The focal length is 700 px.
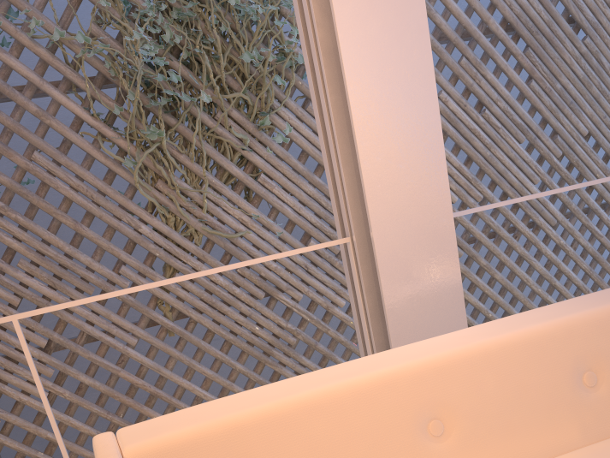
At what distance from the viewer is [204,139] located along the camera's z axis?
278cm

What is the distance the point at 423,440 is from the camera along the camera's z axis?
793 mm

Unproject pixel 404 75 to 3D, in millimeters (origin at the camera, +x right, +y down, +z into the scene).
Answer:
(154, -217, 1242)

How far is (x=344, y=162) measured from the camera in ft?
4.23

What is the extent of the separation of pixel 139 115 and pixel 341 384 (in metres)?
2.02

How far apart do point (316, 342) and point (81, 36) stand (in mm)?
1237

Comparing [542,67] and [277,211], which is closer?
[277,211]

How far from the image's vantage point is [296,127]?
2.91m

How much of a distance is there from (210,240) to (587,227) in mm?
1809

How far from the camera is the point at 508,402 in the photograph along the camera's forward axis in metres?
0.83

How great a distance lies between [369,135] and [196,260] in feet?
5.20

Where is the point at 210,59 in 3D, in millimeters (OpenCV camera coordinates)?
(-312, -523, 2786)

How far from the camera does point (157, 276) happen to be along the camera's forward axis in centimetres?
264

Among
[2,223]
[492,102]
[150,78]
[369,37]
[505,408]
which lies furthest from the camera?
[492,102]

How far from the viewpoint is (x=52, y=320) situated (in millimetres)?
3876

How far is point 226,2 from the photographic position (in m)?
2.87

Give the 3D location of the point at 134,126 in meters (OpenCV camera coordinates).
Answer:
(-0.56, -0.30, 2.64)

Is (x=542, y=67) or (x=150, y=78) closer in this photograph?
(x=150, y=78)

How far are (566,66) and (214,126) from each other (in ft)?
5.29

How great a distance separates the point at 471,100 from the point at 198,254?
253 centimetres

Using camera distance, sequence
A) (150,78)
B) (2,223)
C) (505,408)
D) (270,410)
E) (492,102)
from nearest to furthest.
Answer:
(270,410)
(505,408)
(2,223)
(150,78)
(492,102)

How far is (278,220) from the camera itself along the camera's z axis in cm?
428

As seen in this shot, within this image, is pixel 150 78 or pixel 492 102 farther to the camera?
pixel 492 102
